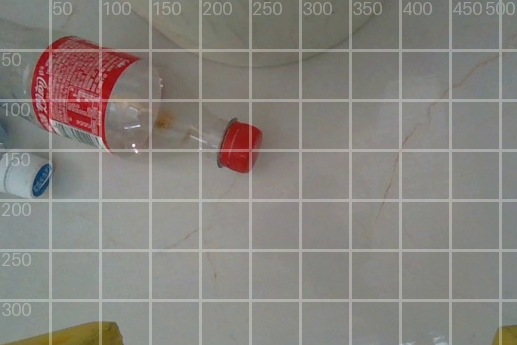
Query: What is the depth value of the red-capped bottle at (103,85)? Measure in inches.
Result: 8.0 in
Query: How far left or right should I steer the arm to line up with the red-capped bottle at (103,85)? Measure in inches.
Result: Left 4.4 in
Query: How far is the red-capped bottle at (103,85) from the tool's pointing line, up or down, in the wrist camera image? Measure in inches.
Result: Up 1.6 in
